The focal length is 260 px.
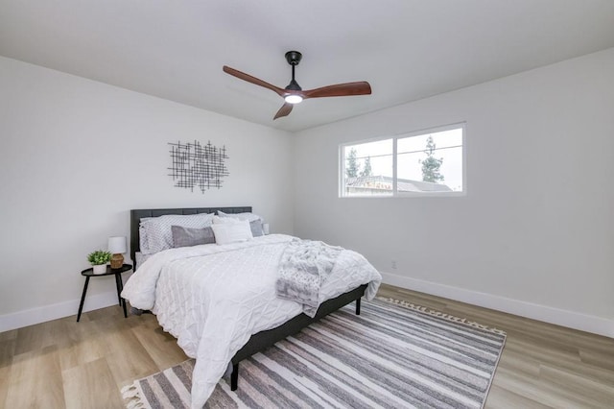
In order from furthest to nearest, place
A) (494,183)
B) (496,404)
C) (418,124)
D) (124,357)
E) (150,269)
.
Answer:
1. (418,124)
2. (494,183)
3. (150,269)
4. (124,357)
5. (496,404)

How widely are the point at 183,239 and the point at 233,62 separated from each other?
2.05m

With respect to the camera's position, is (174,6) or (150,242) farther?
(150,242)

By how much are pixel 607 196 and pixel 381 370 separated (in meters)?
2.75

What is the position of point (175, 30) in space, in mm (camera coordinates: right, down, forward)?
(-1104, -1457, 2211)

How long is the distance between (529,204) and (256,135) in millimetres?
4110

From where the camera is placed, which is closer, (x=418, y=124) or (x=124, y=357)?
(x=124, y=357)

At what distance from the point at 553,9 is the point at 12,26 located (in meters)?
4.25

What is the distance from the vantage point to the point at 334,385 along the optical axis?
6.10 ft

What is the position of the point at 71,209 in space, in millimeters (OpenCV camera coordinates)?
(-2675, 60, 3000)

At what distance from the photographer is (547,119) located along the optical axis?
9.26ft

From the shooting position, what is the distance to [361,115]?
14.3 feet

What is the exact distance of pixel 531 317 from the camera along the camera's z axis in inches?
114

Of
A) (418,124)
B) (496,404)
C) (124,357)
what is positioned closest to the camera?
(496,404)

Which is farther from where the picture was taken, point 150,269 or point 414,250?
point 414,250

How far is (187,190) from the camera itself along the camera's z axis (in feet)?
13.0

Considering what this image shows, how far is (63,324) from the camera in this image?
2.80 metres

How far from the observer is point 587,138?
8.65 feet

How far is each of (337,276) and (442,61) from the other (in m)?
2.41

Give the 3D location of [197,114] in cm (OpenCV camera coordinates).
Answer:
(-168, -137, 404)

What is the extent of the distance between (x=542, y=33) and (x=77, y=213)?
4.96 meters

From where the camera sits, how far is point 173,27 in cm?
218

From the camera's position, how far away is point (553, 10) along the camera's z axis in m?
1.97
